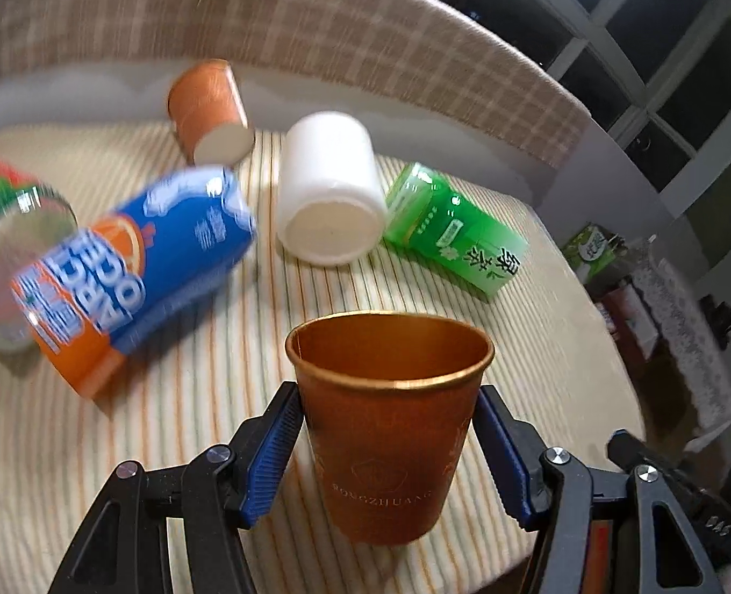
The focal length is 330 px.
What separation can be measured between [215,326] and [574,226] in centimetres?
79.8

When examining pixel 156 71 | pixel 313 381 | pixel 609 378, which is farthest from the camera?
pixel 609 378

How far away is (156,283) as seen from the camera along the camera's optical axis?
0.12 metres

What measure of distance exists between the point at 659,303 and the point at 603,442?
899 millimetres

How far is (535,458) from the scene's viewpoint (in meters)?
0.07

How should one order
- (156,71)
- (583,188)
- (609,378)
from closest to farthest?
(156,71), (609,378), (583,188)

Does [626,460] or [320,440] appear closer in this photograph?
[320,440]

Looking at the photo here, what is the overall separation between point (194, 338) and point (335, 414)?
0.359ft

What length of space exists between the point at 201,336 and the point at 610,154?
2.337 feet

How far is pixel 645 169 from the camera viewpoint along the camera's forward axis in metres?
1.34

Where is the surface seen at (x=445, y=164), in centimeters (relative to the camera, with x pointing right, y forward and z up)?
(11.4, 44.2, 19.2)

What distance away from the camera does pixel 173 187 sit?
0.420 ft

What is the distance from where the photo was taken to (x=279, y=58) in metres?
0.26

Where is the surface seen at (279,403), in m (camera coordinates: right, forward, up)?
(-0.028, 0.101, -0.034)

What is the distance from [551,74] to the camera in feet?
3.33

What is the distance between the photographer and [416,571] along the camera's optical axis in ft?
0.42

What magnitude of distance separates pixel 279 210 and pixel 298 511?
0.16 meters

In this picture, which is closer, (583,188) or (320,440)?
(320,440)

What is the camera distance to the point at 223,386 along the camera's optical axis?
152 mm

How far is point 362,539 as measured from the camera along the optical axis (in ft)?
0.35

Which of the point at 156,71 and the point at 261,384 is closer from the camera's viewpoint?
the point at 261,384

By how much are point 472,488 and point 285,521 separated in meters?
0.11

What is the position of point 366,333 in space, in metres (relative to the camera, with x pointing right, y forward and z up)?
(0.000, 0.137, -0.015)
